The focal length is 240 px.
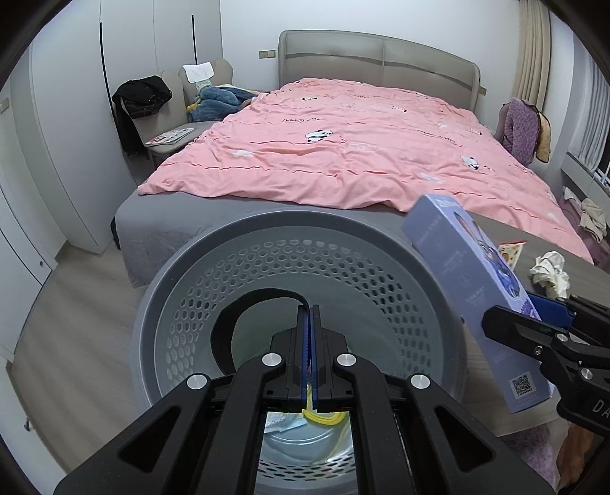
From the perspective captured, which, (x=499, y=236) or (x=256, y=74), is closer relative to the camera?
(x=499, y=236)

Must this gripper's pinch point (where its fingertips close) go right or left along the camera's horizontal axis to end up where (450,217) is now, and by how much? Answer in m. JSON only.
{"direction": "right", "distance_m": 0.083}

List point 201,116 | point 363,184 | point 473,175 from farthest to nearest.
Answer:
point 201,116, point 473,175, point 363,184

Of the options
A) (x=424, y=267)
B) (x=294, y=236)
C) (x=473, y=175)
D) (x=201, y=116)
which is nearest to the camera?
(x=424, y=267)

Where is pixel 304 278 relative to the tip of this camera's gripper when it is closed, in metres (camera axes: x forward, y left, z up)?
(0.164, 0.002, 0.012)

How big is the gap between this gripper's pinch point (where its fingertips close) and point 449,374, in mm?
124

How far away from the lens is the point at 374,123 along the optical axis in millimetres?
808

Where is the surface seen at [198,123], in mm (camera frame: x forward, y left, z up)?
(1153, 667, 845)

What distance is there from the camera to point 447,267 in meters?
0.117

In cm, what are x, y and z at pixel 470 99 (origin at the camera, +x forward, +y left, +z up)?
(136.3, -150.5, 147.2)

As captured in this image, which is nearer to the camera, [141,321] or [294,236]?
[141,321]

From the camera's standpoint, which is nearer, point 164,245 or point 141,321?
point 141,321

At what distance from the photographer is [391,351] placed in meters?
0.244

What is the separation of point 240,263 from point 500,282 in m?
0.239

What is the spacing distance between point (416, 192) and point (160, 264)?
69.5 centimetres

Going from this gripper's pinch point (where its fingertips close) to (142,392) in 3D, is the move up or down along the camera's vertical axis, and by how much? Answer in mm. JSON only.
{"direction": "down", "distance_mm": 51}

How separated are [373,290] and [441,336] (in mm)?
105

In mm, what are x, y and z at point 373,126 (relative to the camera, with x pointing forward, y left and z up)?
(778, -261, 519)

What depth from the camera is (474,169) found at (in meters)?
0.627

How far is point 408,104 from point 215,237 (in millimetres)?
1751

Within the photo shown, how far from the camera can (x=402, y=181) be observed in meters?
0.501

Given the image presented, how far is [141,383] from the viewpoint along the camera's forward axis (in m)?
0.110

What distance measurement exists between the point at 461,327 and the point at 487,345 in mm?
60

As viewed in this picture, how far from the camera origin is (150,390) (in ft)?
0.363

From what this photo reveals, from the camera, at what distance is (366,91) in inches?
55.87

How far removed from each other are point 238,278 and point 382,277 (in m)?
0.162

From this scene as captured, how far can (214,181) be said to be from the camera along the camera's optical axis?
554 mm
